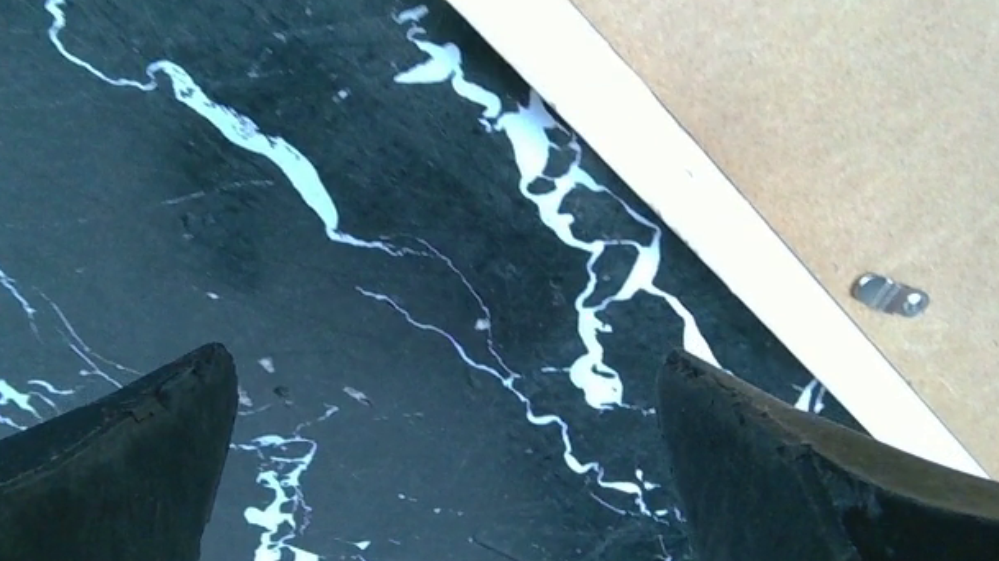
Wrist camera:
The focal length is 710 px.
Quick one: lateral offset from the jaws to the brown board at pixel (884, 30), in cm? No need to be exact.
Right 9 cm
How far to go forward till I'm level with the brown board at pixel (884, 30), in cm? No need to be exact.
Roughly 4 cm
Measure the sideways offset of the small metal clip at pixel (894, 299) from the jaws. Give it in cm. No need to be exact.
Right 11 cm
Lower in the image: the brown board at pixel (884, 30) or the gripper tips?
The gripper tips
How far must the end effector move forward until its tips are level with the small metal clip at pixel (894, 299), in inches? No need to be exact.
Roughly 1 in
